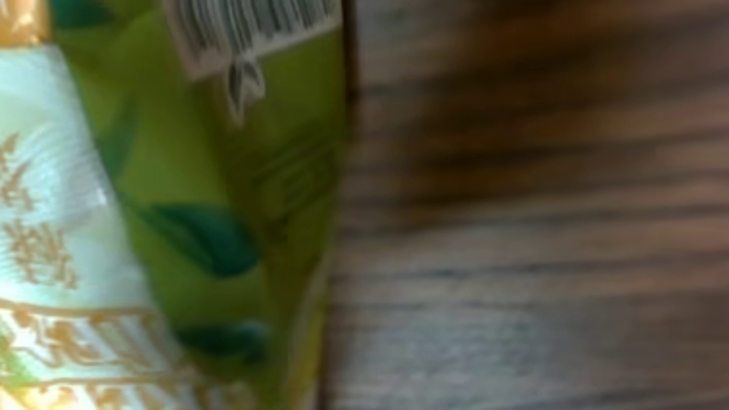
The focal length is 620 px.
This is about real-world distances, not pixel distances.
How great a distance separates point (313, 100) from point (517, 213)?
0.147 feet

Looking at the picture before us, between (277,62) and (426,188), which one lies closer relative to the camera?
(277,62)

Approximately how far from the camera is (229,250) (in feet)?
0.24

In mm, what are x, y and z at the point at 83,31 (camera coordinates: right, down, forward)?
(-28, -17, 59)

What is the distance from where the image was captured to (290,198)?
0.277 feet

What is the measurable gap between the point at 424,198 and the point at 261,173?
0.142 feet

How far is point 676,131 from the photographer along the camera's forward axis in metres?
0.11

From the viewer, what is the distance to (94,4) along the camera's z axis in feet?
0.19

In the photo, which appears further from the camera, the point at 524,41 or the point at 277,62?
the point at 524,41

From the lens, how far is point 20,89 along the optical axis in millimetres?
61

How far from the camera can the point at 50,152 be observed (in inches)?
2.51

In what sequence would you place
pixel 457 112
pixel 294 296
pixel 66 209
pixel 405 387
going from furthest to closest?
pixel 405 387 > pixel 457 112 > pixel 294 296 > pixel 66 209

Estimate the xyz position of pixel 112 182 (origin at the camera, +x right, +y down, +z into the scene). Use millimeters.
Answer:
(-27, -2, 65)

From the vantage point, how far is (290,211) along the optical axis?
0.09 meters

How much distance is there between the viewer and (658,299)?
117mm

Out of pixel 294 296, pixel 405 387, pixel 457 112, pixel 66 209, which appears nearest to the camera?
pixel 66 209

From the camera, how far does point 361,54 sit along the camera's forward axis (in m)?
0.11

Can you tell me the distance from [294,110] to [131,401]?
0.04 meters

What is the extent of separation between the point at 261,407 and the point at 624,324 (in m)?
0.07

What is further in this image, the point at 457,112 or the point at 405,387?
the point at 405,387

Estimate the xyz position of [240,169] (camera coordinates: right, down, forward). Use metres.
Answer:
(-0.015, -0.004, 0.074)
